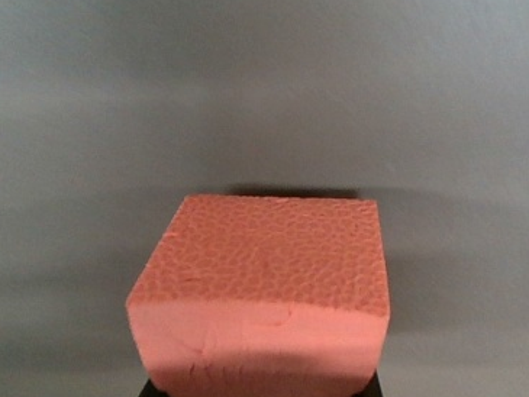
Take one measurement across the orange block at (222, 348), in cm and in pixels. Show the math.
Real span ~ 5.4 cm
Opposite edges: (138, 346), (378, 353)
Apparent span = sqrt((378 - 138)**2 + (353 - 346)**2) = 240 px
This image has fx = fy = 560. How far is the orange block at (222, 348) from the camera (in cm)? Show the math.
Distance from the camera = focal length * real span / apparent span = 560 * 5.4 / 240 = 12.6 cm
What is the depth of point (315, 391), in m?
0.131
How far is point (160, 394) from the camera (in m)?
0.137
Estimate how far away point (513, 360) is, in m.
0.194
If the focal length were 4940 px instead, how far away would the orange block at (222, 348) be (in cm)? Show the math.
Distance from the camera = focal length * real span / apparent span = 4940 * 5.4 / 240 = 111.2 cm
